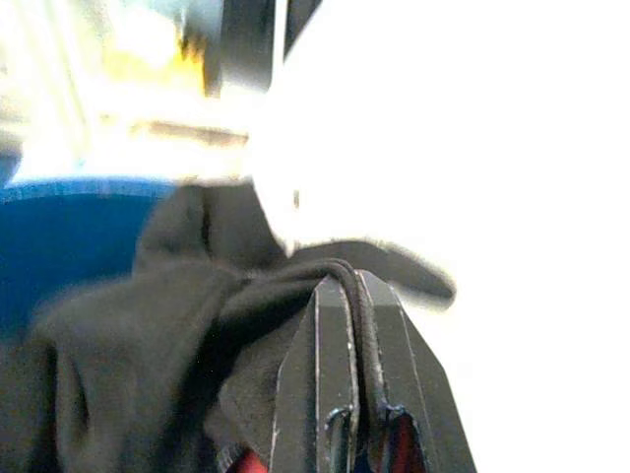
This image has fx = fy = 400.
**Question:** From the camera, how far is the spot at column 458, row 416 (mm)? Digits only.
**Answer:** 65

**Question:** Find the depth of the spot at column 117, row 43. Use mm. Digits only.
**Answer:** 975

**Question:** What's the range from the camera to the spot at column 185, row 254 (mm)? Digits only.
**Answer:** 198

